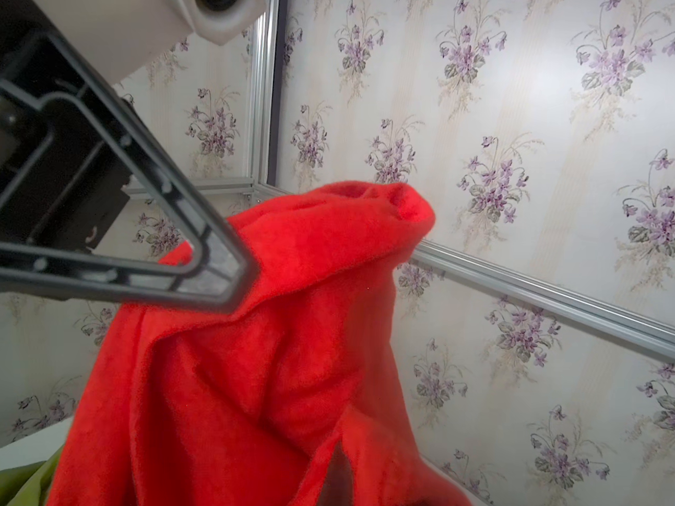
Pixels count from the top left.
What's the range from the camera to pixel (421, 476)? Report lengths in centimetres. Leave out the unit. 7.3
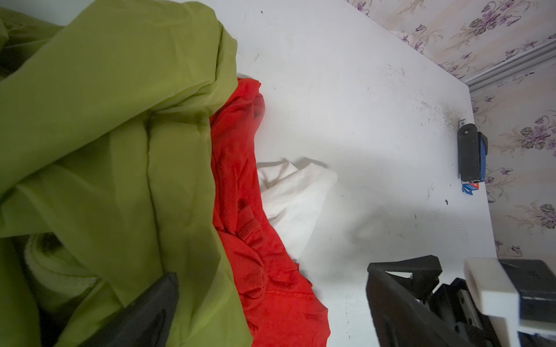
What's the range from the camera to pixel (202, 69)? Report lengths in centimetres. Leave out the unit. 14.8
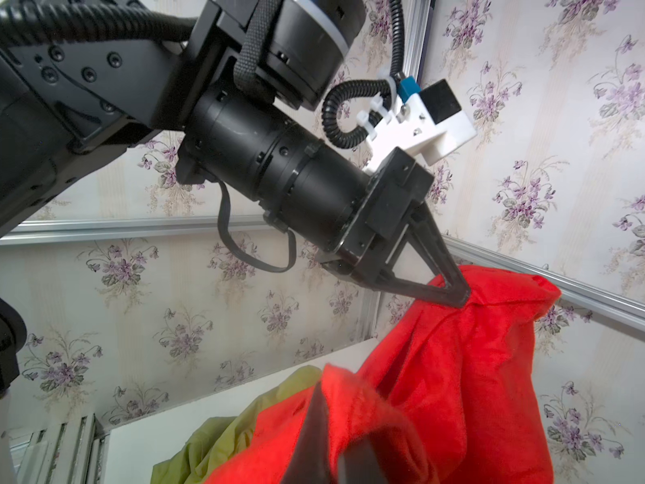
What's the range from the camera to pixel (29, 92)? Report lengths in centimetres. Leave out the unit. 13.1
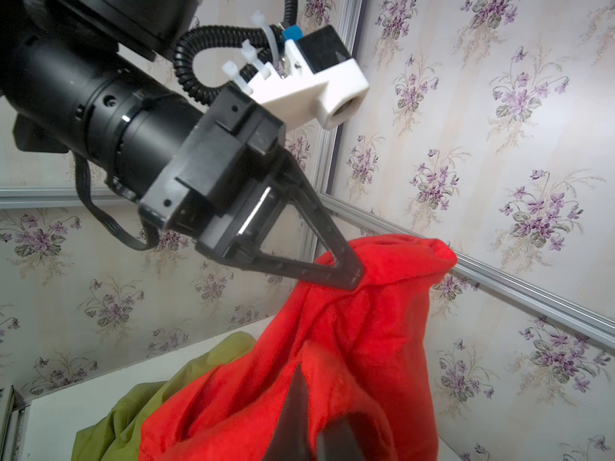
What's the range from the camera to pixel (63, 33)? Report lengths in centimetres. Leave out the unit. 12.8
